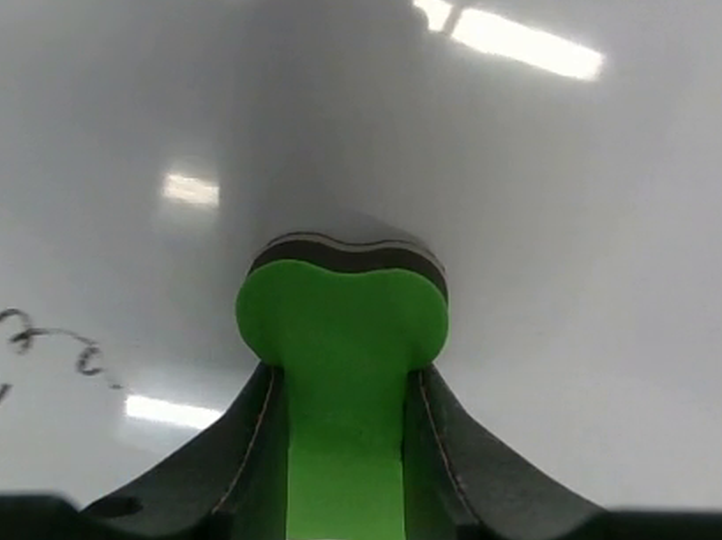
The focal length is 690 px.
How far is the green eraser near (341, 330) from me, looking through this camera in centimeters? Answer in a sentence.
The z-distance from the camera to the green eraser near (341, 330) is 13.4cm.
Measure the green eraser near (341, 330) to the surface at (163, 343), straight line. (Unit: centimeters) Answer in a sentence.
Measured in 3D, the distance from the green eraser near (341, 330) to the surface at (163, 343) is 4.6cm.
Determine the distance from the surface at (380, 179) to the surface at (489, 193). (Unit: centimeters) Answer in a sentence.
The actual distance between the surface at (380, 179) and the surface at (489, 193) is close to 2.3cm.
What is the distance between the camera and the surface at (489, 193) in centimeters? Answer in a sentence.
The camera is separated from the surface at (489, 193) by 14.3cm.
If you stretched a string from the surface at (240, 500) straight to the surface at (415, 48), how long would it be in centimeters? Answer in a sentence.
From the surface at (240, 500) to the surface at (415, 48) it is 8.9cm.
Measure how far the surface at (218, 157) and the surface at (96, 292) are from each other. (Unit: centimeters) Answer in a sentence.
The surface at (96, 292) lies at a distance from the surface at (218, 157) of about 4.1cm.
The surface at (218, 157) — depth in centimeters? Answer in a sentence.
The surface at (218, 157) appears at a camera distance of 13.6cm.
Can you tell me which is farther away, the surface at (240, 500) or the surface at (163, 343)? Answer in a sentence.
Between the surface at (240, 500) and the surface at (163, 343), the greater distance from the camera belongs to the surface at (163, 343).
